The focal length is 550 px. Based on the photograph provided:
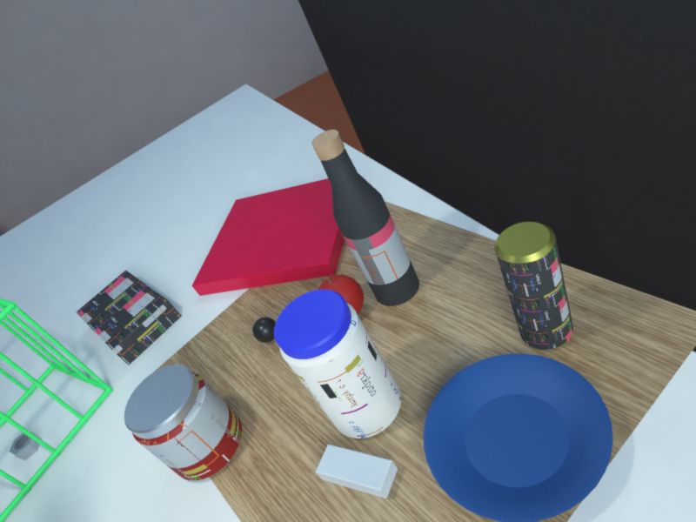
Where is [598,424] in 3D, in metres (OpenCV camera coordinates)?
(0.213, 0.139, 0.466)

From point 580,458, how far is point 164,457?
40.2cm

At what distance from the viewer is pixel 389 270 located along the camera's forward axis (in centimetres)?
64.5

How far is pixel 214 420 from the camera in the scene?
0.582 meters

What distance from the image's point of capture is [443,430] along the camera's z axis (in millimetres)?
522

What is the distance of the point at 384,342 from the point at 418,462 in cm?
15.9

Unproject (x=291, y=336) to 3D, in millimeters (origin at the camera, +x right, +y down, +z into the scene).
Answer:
(-50, 67, 489)

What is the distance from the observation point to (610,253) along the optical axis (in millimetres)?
955

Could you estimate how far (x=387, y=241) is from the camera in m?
0.624

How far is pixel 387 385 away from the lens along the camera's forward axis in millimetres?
544

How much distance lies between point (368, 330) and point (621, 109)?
1.475 ft

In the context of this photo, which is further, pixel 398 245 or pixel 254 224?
pixel 254 224

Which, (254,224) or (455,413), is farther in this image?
(254,224)

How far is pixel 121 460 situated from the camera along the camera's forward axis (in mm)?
675

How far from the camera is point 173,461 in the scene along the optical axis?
1.881 ft

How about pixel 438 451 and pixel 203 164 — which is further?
pixel 203 164

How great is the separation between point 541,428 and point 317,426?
23.3 cm
